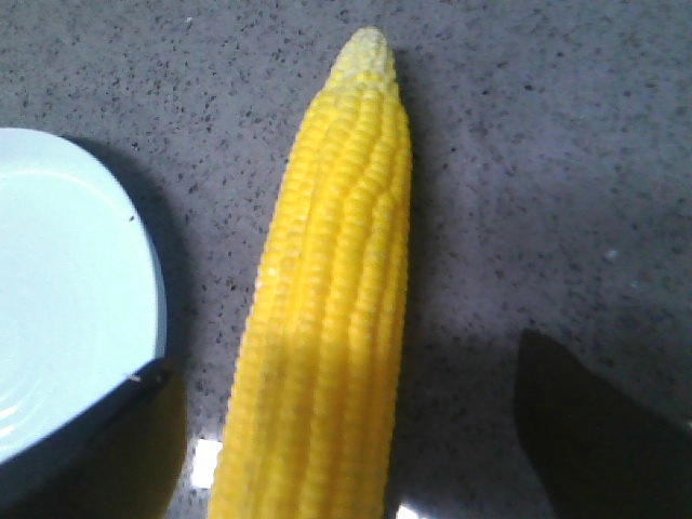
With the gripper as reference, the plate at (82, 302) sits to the left.
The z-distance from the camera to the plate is 22 cm.
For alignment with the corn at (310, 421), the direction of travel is left.
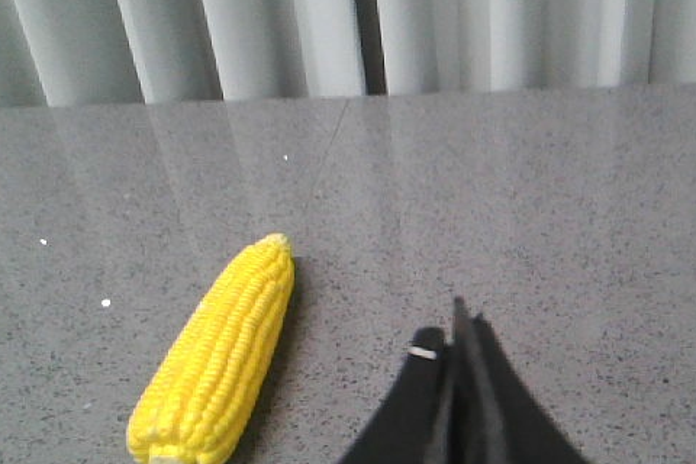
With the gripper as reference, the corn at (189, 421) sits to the left.
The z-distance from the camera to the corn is 33 cm.
